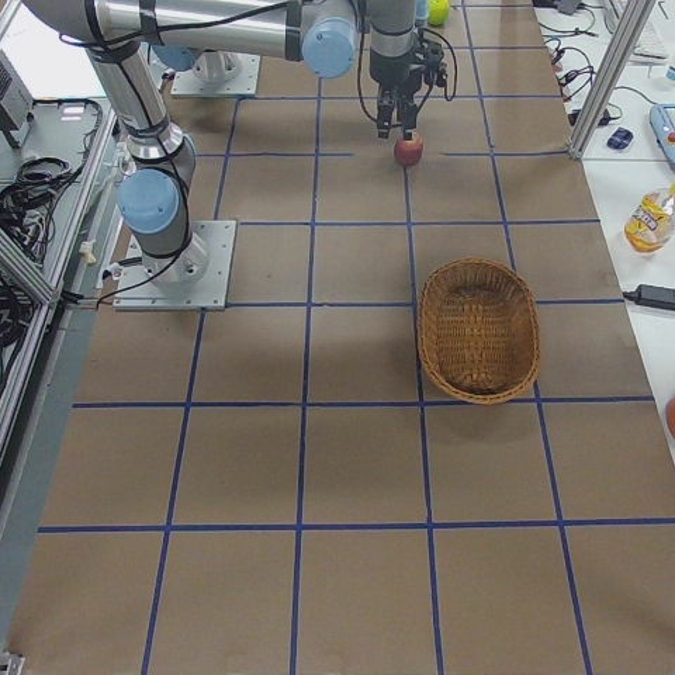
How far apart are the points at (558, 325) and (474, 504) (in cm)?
44.7
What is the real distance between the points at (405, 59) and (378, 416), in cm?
66.6
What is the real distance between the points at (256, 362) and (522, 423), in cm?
56.4
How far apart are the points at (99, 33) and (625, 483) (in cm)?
113.7
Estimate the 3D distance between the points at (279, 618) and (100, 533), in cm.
35.9
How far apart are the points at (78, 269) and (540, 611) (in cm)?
211.4
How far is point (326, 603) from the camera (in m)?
0.887
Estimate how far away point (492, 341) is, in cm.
111.1
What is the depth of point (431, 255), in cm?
125.2
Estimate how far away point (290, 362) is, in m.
1.111
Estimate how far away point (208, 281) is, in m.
1.200
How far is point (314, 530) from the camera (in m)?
0.942
